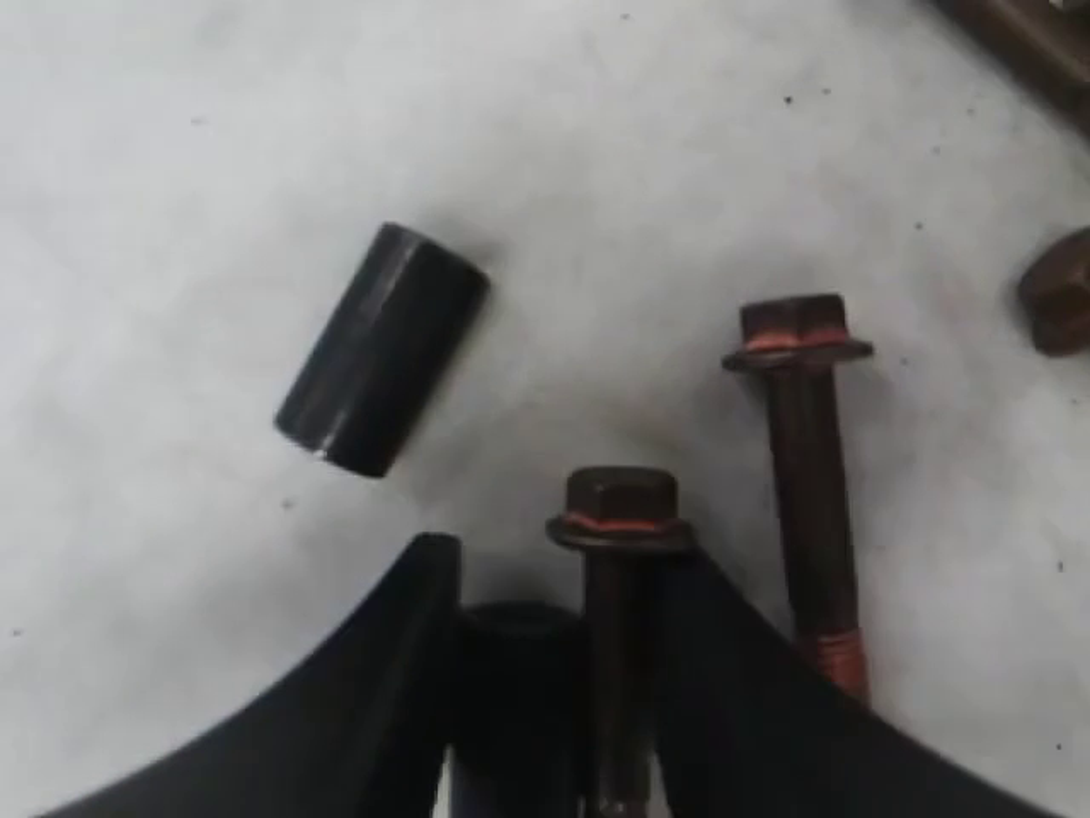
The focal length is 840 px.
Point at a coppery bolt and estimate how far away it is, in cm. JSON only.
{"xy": [1053, 288], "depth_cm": 12.0}
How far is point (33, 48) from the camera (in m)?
0.13
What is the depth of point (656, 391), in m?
0.13
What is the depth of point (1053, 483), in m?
0.13
